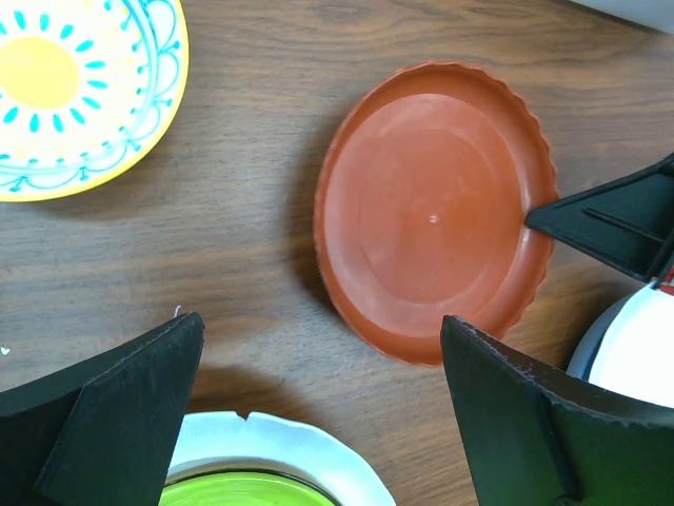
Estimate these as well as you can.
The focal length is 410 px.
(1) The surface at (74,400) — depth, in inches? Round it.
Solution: about 3 in
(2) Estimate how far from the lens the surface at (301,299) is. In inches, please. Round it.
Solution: about 9 in
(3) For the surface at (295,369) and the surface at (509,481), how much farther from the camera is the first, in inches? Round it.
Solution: about 6 in
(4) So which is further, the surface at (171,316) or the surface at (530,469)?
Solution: the surface at (171,316)
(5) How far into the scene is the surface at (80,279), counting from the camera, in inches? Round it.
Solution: about 8 in
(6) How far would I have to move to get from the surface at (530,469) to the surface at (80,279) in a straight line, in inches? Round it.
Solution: about 8 in
